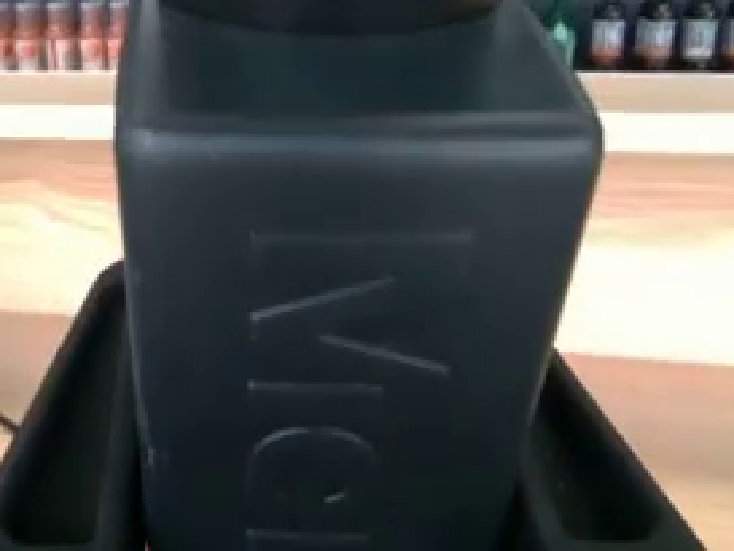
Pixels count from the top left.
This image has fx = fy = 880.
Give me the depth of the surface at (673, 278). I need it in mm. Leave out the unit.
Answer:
570
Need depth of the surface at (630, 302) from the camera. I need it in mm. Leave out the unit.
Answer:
580
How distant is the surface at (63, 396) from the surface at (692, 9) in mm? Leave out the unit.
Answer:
1921
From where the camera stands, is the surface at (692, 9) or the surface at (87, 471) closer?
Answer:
surface at (87, 471)
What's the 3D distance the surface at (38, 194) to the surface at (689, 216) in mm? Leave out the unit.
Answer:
420
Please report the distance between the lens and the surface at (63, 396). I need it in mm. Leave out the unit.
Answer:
94
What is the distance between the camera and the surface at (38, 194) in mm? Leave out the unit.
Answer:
601
